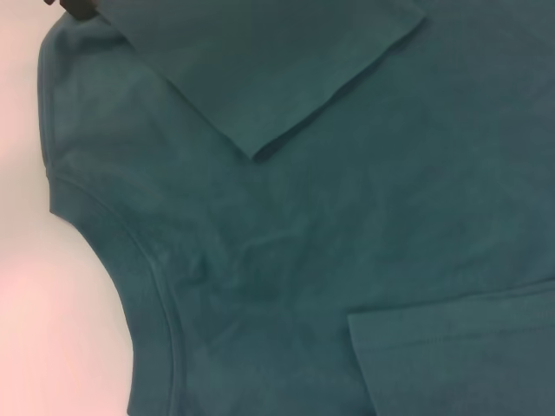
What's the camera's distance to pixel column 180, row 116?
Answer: The range from the camera to pixel column 180, row 116 is 38.3 centimetres.
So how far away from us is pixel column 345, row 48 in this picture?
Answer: The distance from the camera to pixel column 345, row 48 is 41.3 centimetres.
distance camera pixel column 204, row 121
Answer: Pixel column 204, row 121 is at a depth of 38.1 centimetres.
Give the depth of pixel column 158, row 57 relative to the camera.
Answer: The camera is separated from pixel column 158, row 57 by 40.6 centimetres.
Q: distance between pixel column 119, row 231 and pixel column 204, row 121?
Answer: From pixel column 119, row 231 to pixel column 204, row 121 it is 10.2 centimetres.
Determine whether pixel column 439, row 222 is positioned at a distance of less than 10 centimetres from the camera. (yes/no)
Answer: no
